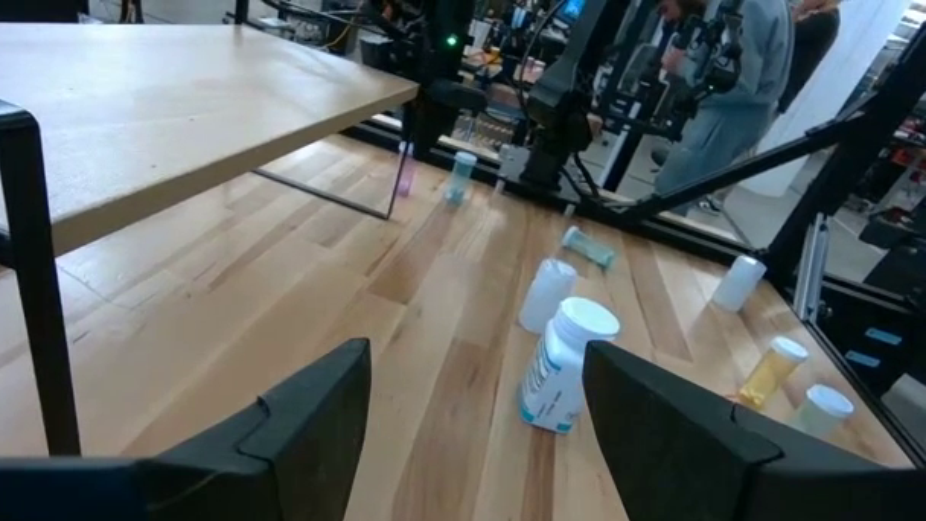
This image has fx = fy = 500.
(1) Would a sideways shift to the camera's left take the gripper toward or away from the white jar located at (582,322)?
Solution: Away from
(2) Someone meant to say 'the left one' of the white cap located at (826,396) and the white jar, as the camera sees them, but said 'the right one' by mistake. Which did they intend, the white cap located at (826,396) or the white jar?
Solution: The white jar
